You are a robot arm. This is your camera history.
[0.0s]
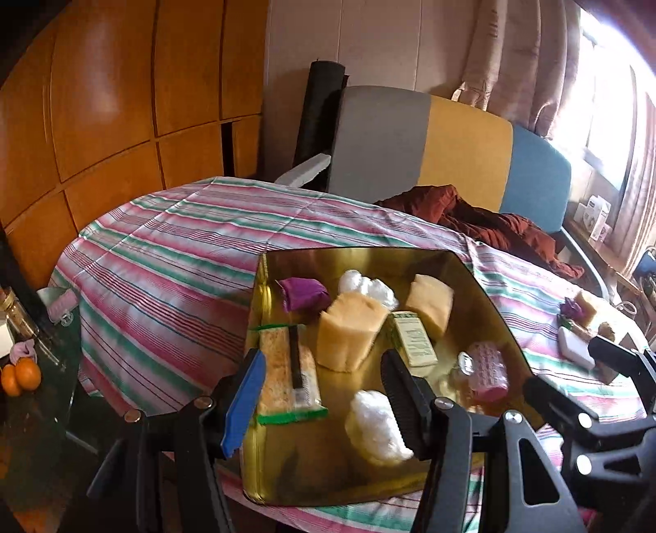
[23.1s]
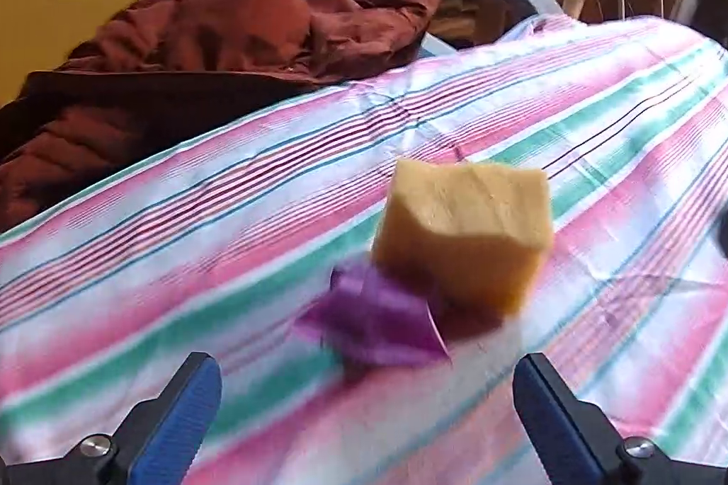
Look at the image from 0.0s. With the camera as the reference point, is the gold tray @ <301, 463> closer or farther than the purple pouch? closer
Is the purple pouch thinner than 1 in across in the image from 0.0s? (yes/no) No.
